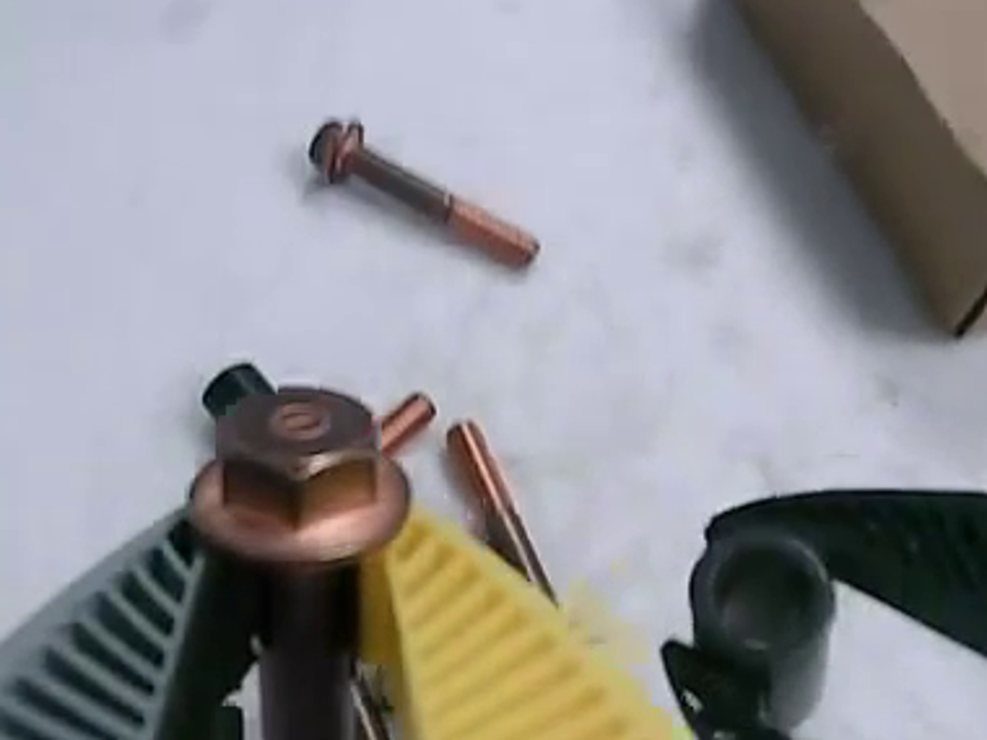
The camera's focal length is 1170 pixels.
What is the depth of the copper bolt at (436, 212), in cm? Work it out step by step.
Real span ≈ 7.3 cm
Edge pixels: (314, 134), (520, 266)
Span in the image = sqrt((520 - 314)^2 + (266 - 134)^2) = 245 px
Distance from the camera = focal length * real span / span in the image = 1170 * 7.3 / 245 = 34.9 cm
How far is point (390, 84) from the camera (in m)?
0.377
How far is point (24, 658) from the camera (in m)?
0.098
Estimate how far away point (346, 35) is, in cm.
39.0
